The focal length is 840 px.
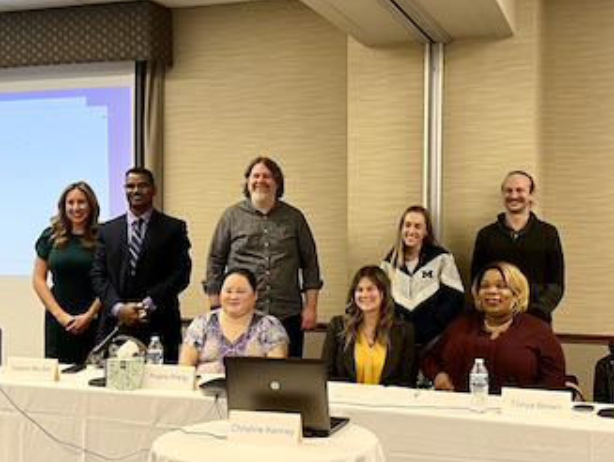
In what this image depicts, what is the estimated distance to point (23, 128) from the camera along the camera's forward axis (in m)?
6.27

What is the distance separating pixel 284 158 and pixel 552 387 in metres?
2.85

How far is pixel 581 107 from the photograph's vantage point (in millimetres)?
5029

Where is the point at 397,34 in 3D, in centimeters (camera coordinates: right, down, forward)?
(48, -104, 449)

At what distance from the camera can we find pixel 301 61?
562 cm

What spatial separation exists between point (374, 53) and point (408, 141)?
0.54 metres

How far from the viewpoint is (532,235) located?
169 inches

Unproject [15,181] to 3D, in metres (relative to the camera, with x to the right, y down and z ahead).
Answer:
(-2.13, -0.36, 6.29)

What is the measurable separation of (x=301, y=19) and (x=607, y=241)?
2432 millimetres

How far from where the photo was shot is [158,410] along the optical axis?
302 centimetres

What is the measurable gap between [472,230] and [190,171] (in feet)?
7.12

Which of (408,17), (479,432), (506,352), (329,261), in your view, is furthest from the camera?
(329,261)

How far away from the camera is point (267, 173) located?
4373 millimetres

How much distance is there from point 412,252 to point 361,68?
1.21 m

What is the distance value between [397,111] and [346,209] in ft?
3.11

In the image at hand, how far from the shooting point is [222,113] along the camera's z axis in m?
5.83

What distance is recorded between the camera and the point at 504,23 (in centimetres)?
428

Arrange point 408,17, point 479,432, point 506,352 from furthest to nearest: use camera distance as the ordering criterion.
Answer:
point 408,17 > point 506,352 > point 479,432

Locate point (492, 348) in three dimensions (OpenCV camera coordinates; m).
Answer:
(0.75, 0.47, 3.38)

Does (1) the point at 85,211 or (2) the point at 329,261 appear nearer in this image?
(1) the point at 85,211

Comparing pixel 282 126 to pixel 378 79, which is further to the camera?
pixel 282 126

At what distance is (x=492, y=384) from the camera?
3386mm

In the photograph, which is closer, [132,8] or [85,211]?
[85,211]
